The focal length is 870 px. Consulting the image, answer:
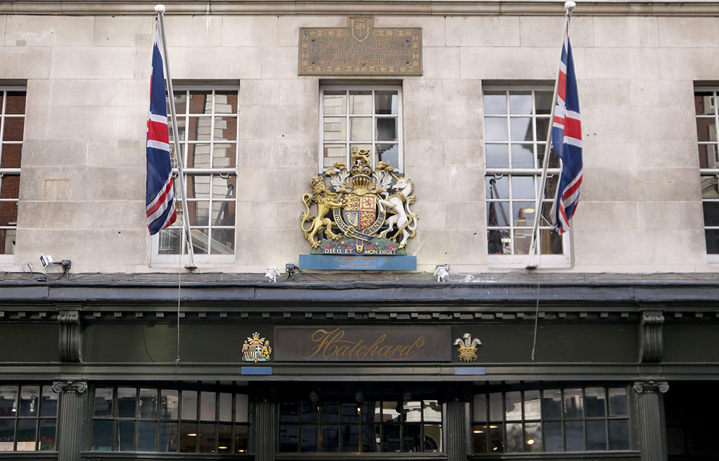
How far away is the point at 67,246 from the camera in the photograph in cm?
1310

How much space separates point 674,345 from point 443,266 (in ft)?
11.7

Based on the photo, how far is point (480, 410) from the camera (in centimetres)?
1324

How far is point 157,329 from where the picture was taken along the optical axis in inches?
500

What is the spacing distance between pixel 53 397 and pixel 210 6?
6456 millimetres

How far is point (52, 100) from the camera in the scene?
13469 millimetres

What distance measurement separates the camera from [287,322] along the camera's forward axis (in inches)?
498

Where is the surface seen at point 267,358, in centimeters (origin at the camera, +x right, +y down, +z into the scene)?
(-133, 186, 1256)

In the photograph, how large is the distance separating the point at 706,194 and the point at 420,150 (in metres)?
4.55

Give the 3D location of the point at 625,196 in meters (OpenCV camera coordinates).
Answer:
(4.08, -0.52, 13.27)

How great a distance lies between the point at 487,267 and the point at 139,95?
19.8 ft

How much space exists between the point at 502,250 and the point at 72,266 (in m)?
6.56

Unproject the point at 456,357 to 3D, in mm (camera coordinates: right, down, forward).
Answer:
(1424, 1854, 12641)

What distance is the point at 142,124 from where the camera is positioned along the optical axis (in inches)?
528

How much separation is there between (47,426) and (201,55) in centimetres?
607

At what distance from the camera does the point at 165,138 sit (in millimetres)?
11891

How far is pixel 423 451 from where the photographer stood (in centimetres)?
1304

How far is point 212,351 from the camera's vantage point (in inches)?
497
